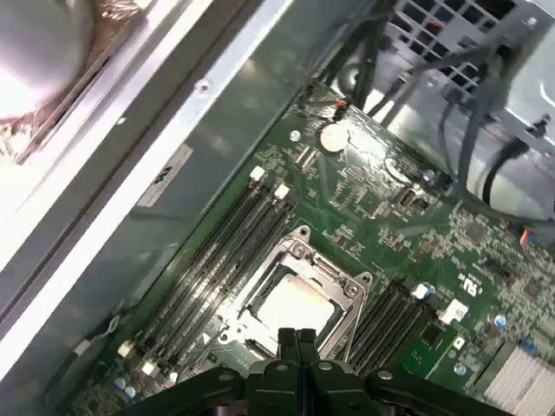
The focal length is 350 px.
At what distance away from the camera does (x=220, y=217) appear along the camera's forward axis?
0.244m

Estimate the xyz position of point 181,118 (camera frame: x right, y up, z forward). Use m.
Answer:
(-0.027, 0.027, 0.100)

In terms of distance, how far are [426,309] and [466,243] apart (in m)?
0.057

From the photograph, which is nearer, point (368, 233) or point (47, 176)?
point (368, 233)

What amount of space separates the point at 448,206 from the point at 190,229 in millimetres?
184

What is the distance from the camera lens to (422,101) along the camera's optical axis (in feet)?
0.852

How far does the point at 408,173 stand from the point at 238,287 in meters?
0.146

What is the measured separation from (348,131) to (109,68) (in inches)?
7.71

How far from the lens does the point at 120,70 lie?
27.4 centimetres

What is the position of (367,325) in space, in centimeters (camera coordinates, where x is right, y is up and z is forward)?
(6.5, -8.0, 24.1)

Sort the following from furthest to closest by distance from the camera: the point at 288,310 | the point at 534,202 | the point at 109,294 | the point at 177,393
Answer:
1. the point at 534,202
2. the point at 288,310
3. the point at 109,294
4. the point at 177,393

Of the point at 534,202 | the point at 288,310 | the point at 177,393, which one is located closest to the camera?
the point at 177,393

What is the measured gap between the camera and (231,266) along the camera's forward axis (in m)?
0.243

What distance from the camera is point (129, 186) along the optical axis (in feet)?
0.322

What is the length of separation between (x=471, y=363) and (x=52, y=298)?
0.263 metres

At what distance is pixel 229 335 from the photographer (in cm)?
24.1

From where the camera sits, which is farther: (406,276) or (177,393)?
(406,276)

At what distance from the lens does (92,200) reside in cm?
9.8

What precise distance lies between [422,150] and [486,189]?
5.9 cm

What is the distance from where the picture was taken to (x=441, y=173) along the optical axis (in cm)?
24.8

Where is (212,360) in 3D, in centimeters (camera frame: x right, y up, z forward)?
(-4.5, -10.5, 24.2)

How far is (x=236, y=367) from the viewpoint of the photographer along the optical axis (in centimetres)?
24.1
